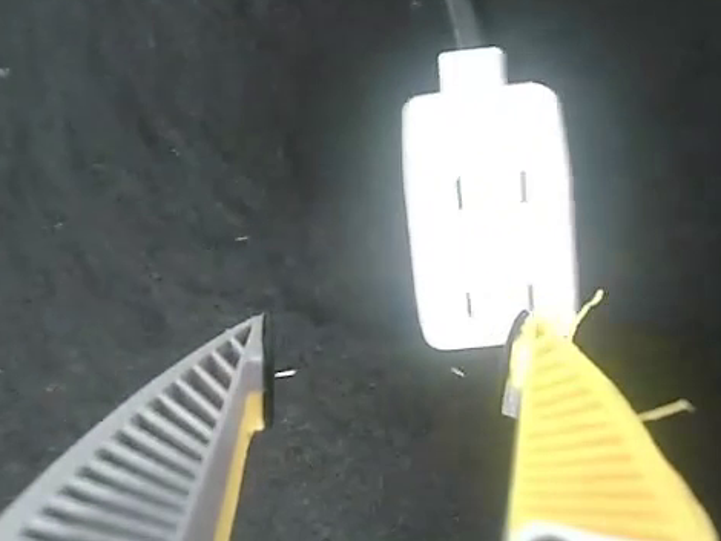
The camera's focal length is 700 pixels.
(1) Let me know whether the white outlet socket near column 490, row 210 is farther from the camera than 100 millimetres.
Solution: yes
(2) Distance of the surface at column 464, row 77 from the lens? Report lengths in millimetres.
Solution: 141 millimetres
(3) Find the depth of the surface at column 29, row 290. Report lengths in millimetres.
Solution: 158 millimetres
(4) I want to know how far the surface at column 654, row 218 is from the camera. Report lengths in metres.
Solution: 0.155 metres
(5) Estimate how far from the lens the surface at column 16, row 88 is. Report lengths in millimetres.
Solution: 146 millimetres
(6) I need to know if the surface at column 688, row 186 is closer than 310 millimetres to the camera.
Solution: yes
